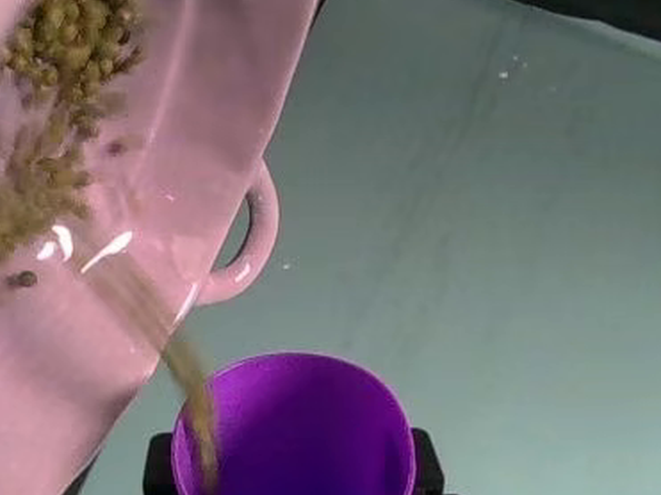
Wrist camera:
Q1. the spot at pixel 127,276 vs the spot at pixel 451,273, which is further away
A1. The spot at pixel 451,273

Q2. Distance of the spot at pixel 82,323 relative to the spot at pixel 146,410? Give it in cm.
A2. 61.8 cm

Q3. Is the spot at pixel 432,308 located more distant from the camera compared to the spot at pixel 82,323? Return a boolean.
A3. True

